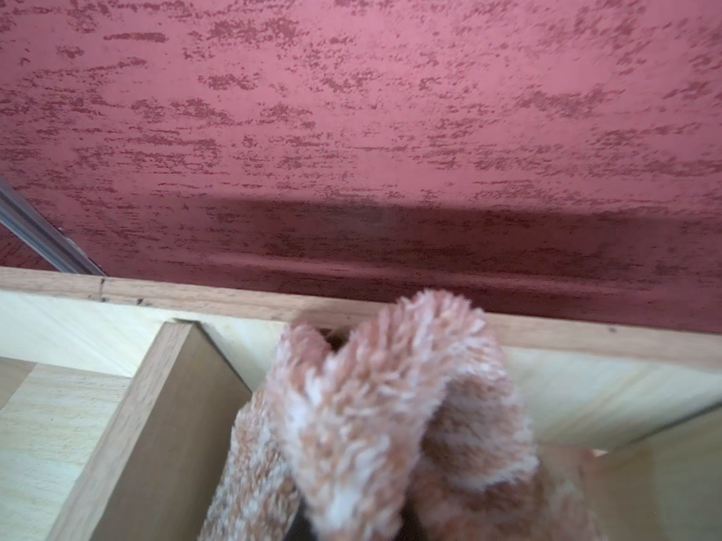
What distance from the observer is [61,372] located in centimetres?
21.9

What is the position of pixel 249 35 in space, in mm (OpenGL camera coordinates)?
(-97, 191, -257)

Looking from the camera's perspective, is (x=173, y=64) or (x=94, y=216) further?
(x=94, y=216)

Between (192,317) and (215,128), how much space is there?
11.46 inches

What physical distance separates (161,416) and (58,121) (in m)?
0.445

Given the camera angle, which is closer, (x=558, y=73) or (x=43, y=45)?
(x=558, y=73)

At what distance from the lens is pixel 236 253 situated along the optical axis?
0.505 m

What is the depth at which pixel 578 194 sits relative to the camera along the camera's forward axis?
0.339 metres

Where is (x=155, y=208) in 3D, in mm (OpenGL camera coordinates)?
(-310, 88, -444)

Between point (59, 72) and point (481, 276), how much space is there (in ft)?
1.839

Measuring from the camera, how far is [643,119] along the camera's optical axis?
0.901ft

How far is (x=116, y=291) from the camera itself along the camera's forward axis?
11.7 cm

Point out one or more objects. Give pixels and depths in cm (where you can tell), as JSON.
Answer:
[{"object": "back panel", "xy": [63, 323], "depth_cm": 13.7}, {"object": "cloth", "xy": [391, 421]}]

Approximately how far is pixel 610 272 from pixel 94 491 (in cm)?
53.9

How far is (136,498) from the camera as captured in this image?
0.294ft

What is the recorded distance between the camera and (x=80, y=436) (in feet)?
0.638

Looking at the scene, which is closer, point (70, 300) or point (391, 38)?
point (70, 300)

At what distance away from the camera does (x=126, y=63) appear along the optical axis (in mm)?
288
